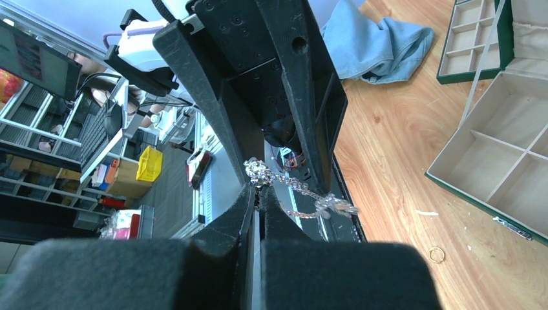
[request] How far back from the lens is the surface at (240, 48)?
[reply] roughly 17.5 cm
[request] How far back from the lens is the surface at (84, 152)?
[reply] roughly 92.5 cm
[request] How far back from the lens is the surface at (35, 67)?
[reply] roughly 67.7 cm
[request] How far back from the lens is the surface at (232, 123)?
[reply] roughly 17.1 cm
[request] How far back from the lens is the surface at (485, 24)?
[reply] roughly 46.0 cm
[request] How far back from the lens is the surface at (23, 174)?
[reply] roughly 380.9 cm
